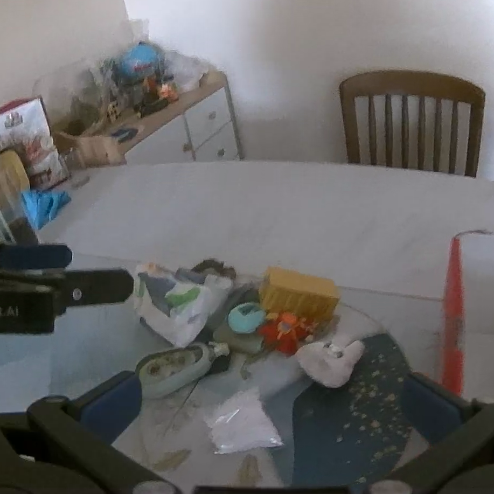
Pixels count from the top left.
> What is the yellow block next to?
The yellow block is next to a red object on the table.
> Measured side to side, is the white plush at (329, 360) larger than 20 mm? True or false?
true
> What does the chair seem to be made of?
The chair seems to be made of wood.
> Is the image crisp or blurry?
Blurry
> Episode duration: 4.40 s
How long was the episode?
The episode lasted 4.40 s.
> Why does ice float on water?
Ice floats because it is less dense than liquid water.
